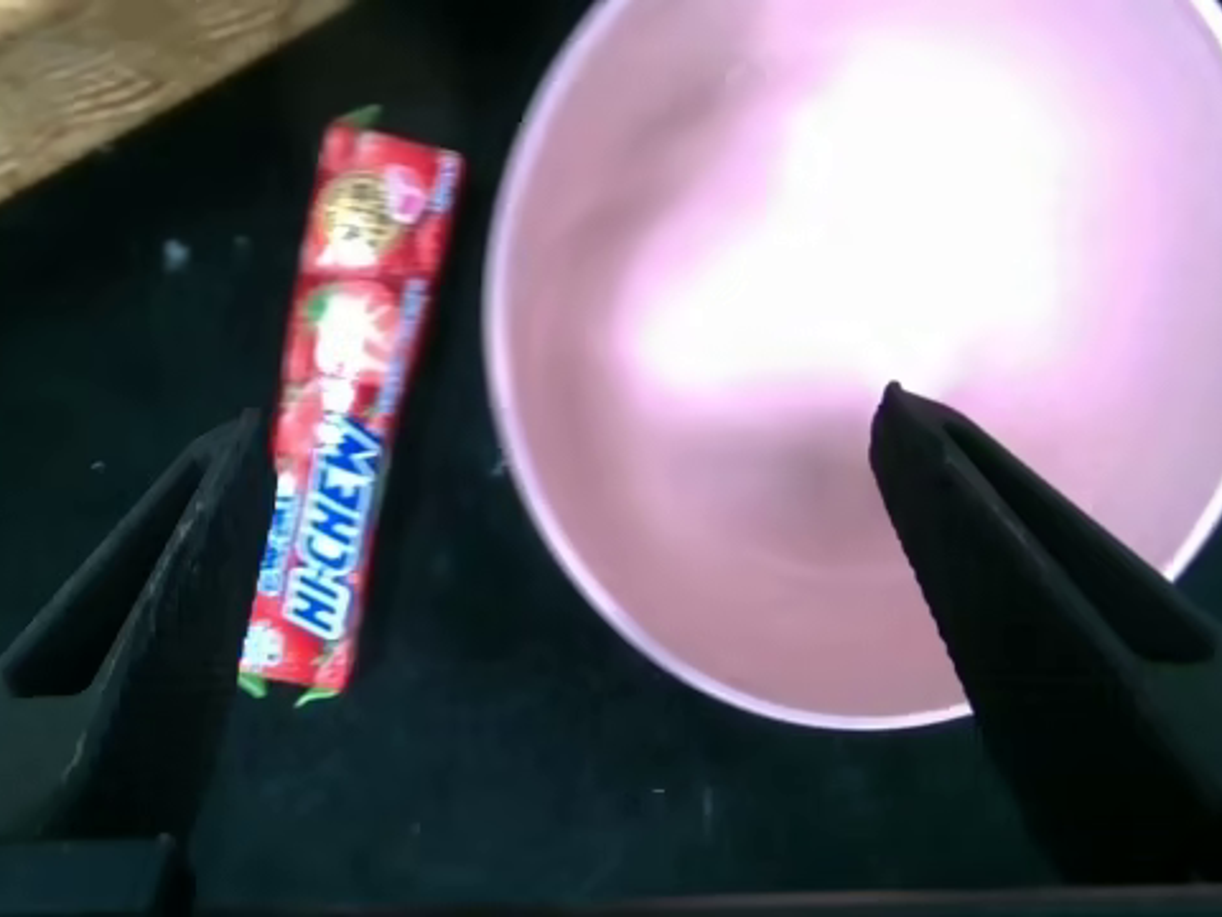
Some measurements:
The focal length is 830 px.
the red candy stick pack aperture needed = 0.025 m.
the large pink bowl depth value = 0.199 m.
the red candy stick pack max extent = 0.124 m.
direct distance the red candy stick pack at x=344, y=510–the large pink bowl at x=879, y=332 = 0.134 m.
